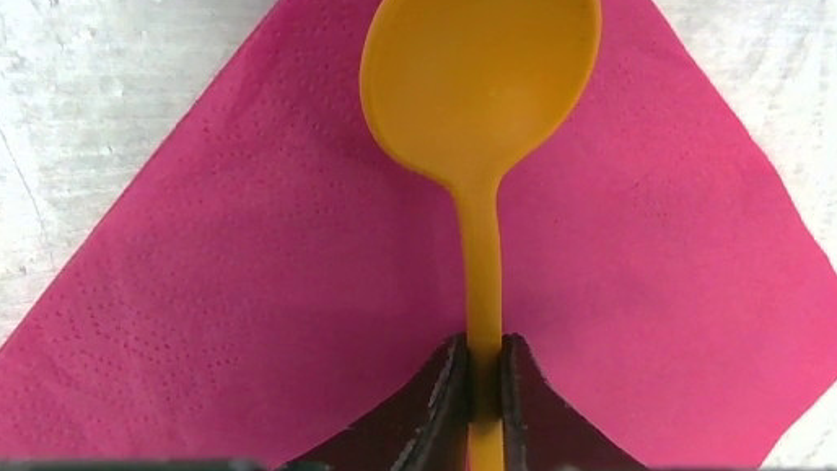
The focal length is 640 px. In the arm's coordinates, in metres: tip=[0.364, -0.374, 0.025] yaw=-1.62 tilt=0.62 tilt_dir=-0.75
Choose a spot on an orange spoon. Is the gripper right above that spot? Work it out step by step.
Orange spoon: pixel (479, 54)
Where the gripper would land: (482, 337)
Offset right in the image ≈ -0.008 m
Offset up in the image ≈ 0.066 m
Image right, in the arm's axes = (cos(yaw), sin(yaw)) = (cos(-1.62), sin(-1.62)) = (-0.049, -0.999)
Image up, in the arm's axes = (-sin(yaw), cos(yaw)) = (0.999, -0.049)
Move = offset right × image right + offset up × image up = -0.008 × (-0.049, -0.999) + 0.066 × (0.999, -0.049) = (0.066, 0.005) m
New position = tip + move = (0.364, -0.374) + (0.066, 0.005) = (0.430, -0.369) m
Length of the move = √(0.066² + 0.005²) = 0.066 m
Lined up (within 0.02 m)? 0.066 ≥ 0.02, so no
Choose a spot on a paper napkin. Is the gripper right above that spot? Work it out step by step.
Paper napkin: pixel (238, 282)
Where the gripper would land: (482, 337)
Offset right in the image ≈ -0.051 m
Offset up in the image ≈ 0.024 m
Image right, in the arm's axes = (cos(yaw), sin(yaw)) = (cos(-1.62), sin(-1.62)) = (-0.049, -0.999)
Image up, in the arm's axes = (-sin(yaw), cos(yaw)) = (0.999, -0.049)
Move = offset right × image right + offset up × image up = -0.051 × (-0.049, -0.999) + 0.024 × (0.999, -0.049) = (0.026, 0.050) m
New position = tip + move = (0.364, -0.374) + (0.026, 0.050) = (0.390, -0.324) m
Length of the move = √(0.026² + 0.050²) = 0.056 m
Lined up (within 0.02 m)? 0.056 ≥ 0.02, so no
